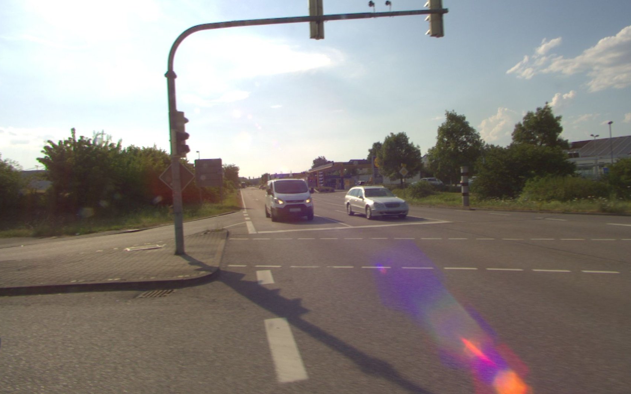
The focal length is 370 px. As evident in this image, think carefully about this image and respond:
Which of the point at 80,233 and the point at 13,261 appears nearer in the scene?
the point at 13,261

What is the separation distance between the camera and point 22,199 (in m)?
21.0

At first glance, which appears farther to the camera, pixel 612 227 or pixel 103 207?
pixel 103 207

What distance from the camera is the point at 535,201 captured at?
2110 cm

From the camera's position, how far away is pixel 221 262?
783 centimetres

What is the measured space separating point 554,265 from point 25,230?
19.7m

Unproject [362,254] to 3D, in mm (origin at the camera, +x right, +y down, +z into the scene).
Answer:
(1070, 1241, 8286)

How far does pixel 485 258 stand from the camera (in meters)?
7.34

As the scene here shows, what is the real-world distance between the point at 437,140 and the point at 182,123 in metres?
39.8

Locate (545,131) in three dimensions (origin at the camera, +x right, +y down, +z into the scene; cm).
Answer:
(2184, -601, 3417)

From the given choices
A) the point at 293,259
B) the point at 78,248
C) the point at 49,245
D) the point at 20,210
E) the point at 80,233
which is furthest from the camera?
the point at 20,210

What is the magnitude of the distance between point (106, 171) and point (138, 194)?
4550mm

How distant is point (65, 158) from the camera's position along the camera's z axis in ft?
74.6

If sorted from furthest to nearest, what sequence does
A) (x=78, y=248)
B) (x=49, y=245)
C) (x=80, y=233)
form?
(x=80, y=233) → (x=49, y=245) → (x=78, y=248)

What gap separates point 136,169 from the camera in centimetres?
2689

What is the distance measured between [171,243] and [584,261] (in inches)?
404

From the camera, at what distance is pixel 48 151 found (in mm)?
22609

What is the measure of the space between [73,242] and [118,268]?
741 centimetres

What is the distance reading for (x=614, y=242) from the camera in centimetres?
901

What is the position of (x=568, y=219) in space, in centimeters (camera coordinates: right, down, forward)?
(1026, 89, 1460)

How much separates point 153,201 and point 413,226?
78.8 feet

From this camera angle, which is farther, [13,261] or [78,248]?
[78,248]

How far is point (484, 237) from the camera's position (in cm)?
1039
